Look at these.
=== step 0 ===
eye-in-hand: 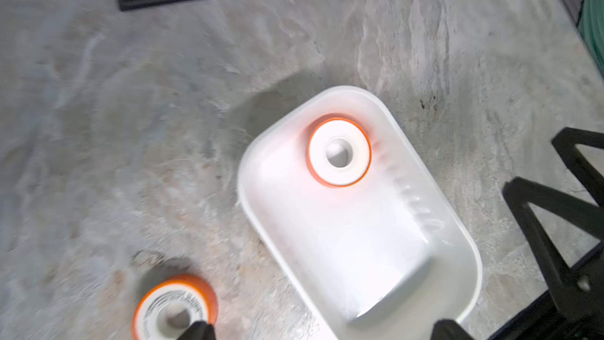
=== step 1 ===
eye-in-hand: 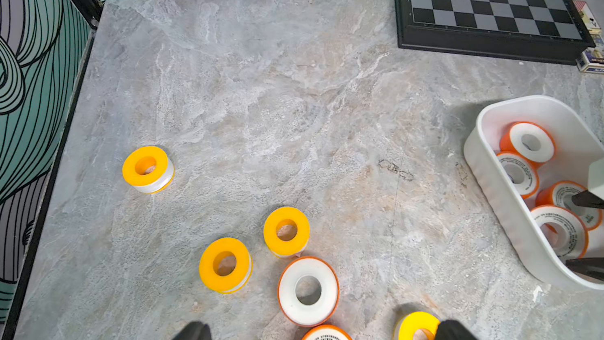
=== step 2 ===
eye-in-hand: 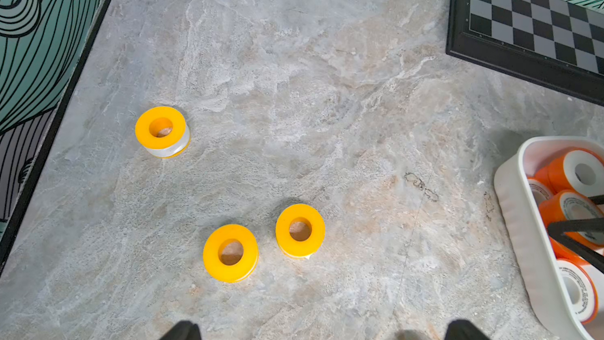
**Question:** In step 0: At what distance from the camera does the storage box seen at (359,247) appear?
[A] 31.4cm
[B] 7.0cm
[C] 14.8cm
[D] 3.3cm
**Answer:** [A]

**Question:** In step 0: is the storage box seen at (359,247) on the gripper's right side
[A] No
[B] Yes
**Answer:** [B]

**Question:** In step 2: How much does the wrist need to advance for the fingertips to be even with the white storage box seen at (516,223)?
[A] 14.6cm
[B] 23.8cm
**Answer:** [B]

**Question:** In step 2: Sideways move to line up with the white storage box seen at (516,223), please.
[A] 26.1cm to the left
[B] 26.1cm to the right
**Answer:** [B]

